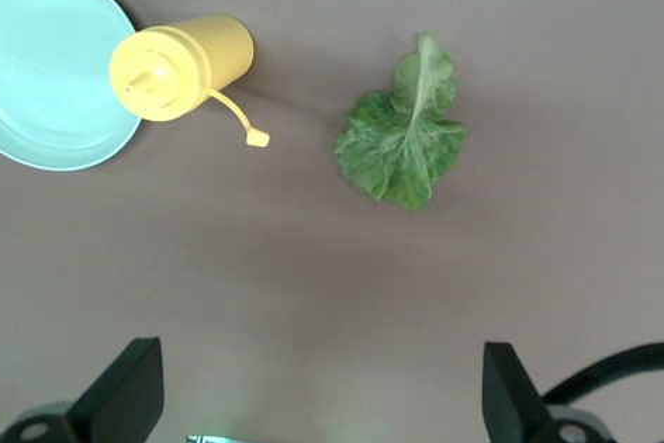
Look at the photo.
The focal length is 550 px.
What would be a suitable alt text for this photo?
A robot gripper's view of a table with a plate, a squeeze bottle and a lettuce leaf.
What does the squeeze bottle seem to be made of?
Plastic
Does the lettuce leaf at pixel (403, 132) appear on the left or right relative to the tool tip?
Right.
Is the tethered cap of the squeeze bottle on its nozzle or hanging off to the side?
Hanging off to the side
